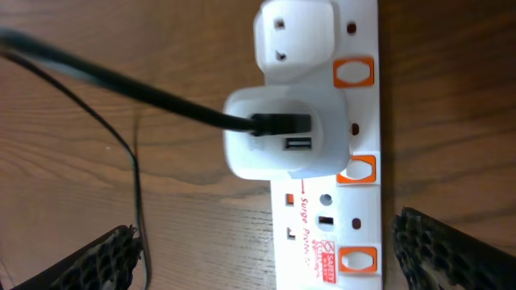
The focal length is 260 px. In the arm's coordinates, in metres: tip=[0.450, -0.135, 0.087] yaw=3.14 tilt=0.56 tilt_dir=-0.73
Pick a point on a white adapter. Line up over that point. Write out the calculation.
White adapter: pixel (303, 155)
Going straight down, the gripper lands at: (305, 194)
Offset right in the picture ≈ 0.007 m
Offset up in the picture ≈ 0.027 m
Picture right, in the arm's axes = (cos(yaw), sin(yaw)) = (cos(3.14), sin(3.14)) = (-1.000, 0.002)
Picture up, in the arm's axes = (-sin(yaw), cos(yaw)) = (-0.002, -1.000)
Move = offset right × picture right + offset up × picture up = 0.007 × (-1.000, 0.002) + 0.027 × (-0.002, -1.000) = (-0.007, -0.027) m
Target = tip + move = (0.450, -0.135) + (-0.007, -0.027) = (0.443, -0.162) m
Distance to move = √((-0.007)² + (-0.027)²) = 0.028 m
Lined up already (within 0.02 m)? 0.028 ≥ 0.02, so no
